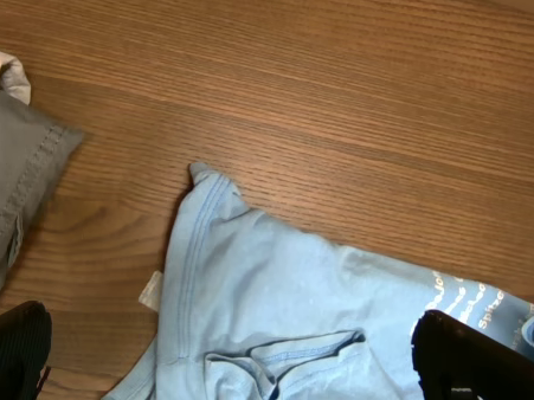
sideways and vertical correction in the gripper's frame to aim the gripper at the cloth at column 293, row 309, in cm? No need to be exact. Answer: 4 to the right and 14 down
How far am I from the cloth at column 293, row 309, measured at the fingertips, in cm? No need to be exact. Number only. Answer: 21
